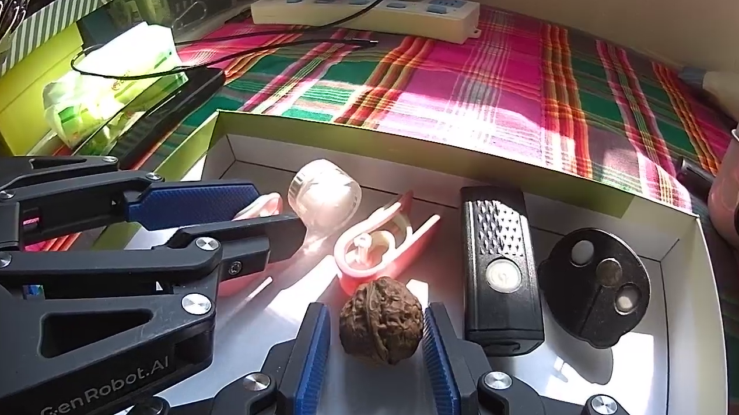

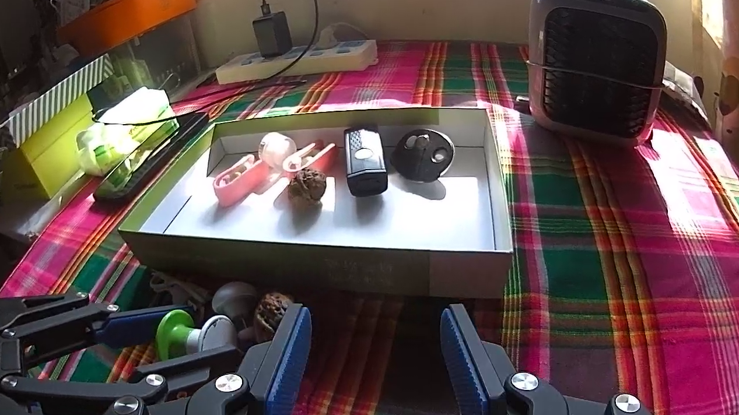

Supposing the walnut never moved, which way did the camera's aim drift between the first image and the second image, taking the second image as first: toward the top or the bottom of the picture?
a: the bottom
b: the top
b
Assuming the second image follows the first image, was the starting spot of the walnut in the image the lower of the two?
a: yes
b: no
a
